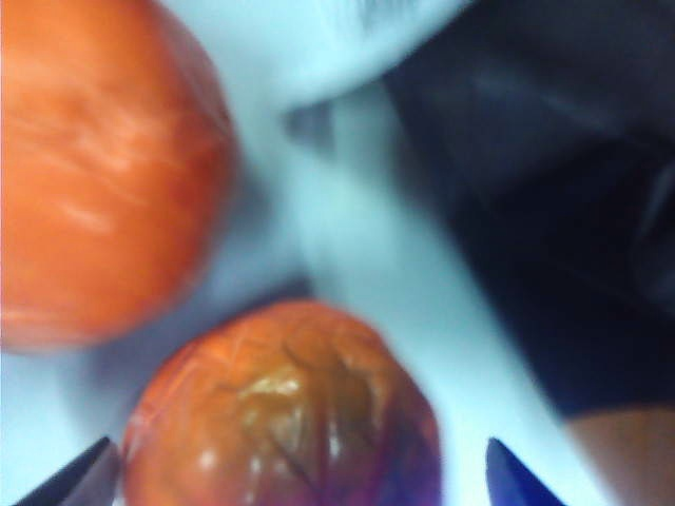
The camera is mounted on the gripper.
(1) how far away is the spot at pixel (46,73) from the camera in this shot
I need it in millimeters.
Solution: approximately 73 millimeters
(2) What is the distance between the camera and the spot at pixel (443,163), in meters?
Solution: approximately 0.178 meters
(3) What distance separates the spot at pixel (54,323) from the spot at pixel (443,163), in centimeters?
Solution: approximately 13.6 centimeters
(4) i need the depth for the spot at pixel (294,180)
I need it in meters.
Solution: approximately 0.160 meters
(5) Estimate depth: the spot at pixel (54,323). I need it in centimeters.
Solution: approximately 8.4 centimeters
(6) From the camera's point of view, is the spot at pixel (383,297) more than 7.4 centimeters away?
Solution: yes
